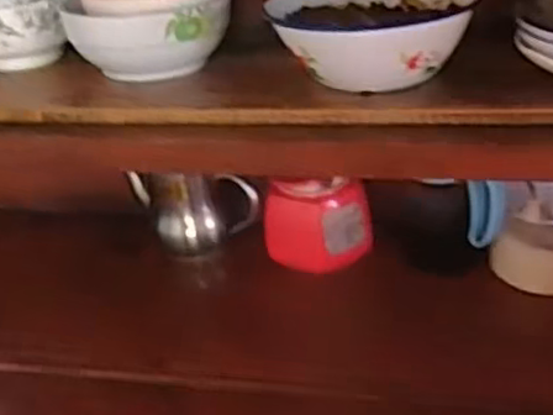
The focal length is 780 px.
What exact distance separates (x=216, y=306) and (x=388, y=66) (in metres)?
0.422

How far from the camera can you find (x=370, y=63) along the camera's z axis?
2.056 ft

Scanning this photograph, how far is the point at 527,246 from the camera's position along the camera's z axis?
787 mm

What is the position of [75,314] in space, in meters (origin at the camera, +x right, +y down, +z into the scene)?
(-0.229, 0.121, 0.928)

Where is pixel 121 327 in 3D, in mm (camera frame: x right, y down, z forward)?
(-175, 136, 917)

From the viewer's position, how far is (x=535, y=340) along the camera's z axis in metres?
0.793

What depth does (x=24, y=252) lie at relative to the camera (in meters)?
0.988

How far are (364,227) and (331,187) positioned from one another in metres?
0.065

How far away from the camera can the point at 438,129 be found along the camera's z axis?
0.621 meters

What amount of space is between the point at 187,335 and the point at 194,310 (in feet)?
0.113

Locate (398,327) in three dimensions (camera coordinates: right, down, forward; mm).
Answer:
(136, 133, 875)

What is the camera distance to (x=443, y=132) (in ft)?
2.043

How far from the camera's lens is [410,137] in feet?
2.075

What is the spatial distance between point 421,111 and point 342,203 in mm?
249

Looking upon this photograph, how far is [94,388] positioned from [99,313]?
0.188 metres

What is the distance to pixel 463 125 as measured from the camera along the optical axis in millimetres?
610

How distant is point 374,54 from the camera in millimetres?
623
